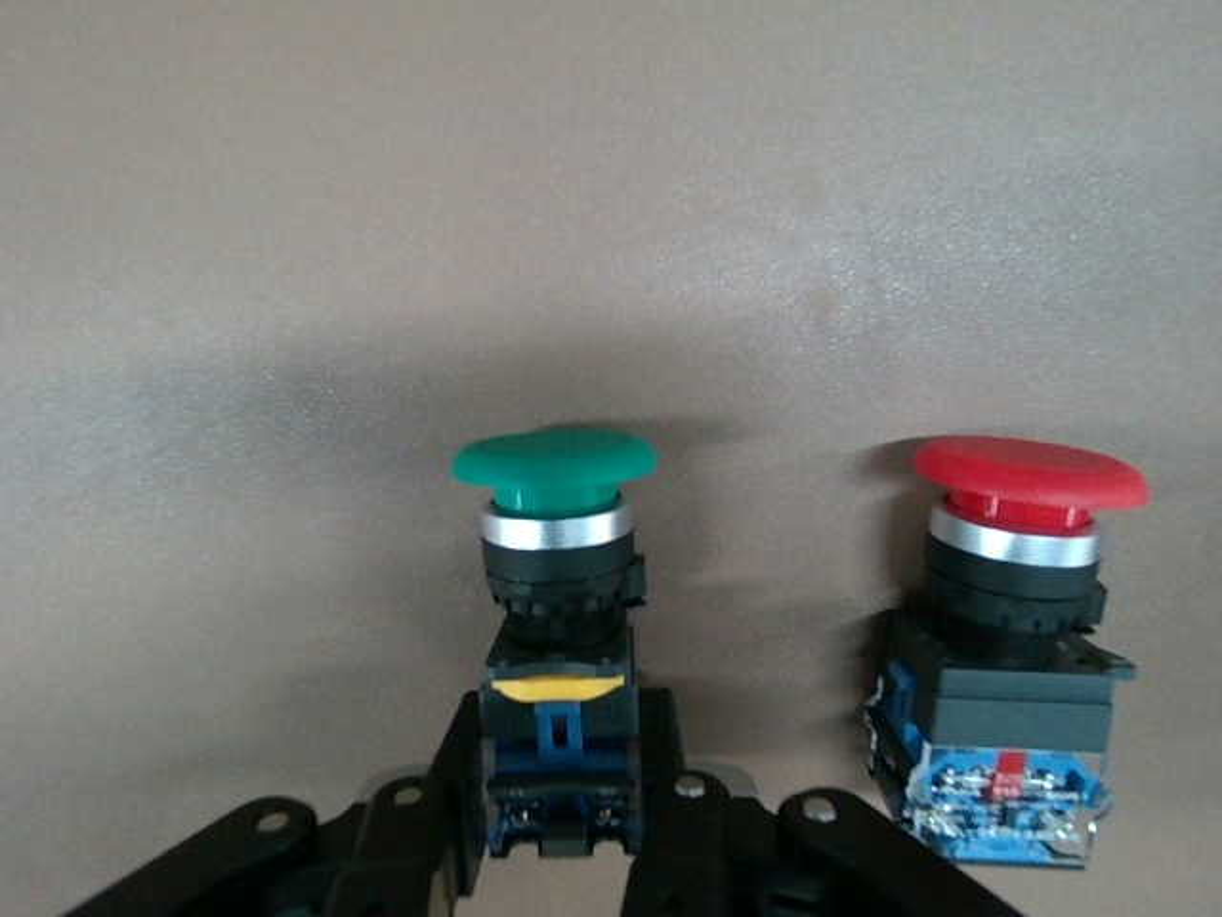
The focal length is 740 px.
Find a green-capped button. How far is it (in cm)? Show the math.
Position in the image: (545, 472)
Opposite edges: (457, 479), (654, 468)
Size in the image = sqrt((654 - 457)**2 + (479 - 468)**2) = 197 px
True size ~ 3.6 cm
Distance from the camera = focal length * true size / size in the image = 740 * 3.6 / 197 = 13.5 cm
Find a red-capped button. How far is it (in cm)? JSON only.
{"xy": [1007, 482], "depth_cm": 12.8}
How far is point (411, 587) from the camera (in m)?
0.17
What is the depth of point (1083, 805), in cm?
13.5
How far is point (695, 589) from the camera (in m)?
0.16
